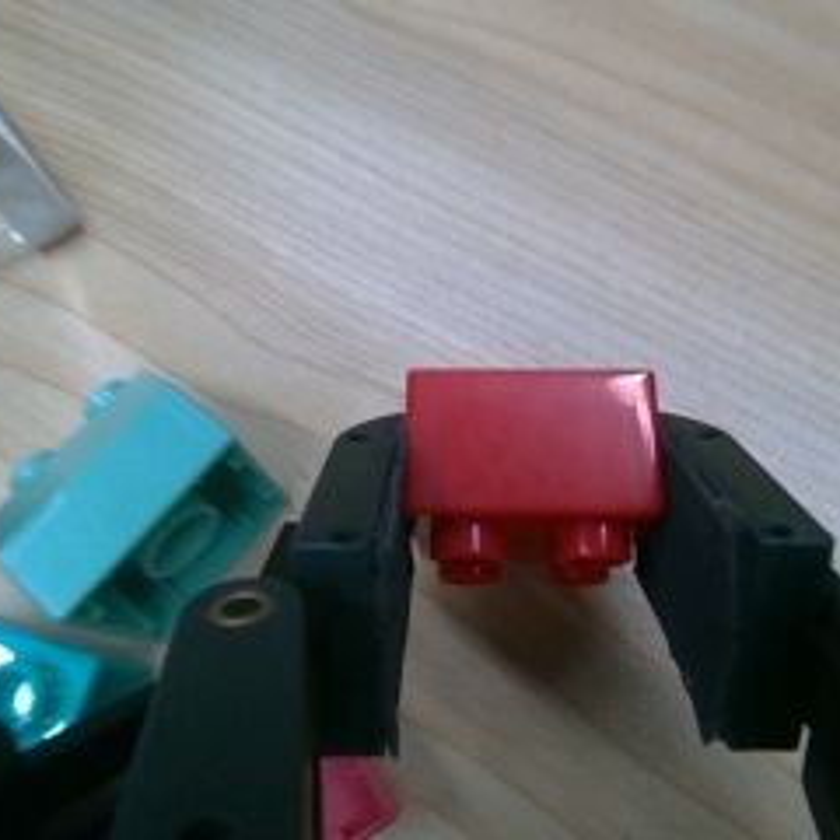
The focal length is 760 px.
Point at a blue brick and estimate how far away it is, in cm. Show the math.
Location: (138, 512)
Edges: (42, 605), (215, 423)
Span in pixels = √((215 - 42)² + (605 - 423)²) = 251 px
True span ≈ 3.2 cm
Depth = focal length × true span / span in pixels = 760 × 3.2 / 251 = 9.7 cm
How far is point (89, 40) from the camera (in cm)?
17.1
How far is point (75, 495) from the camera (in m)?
0.101
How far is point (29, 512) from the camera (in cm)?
10.3
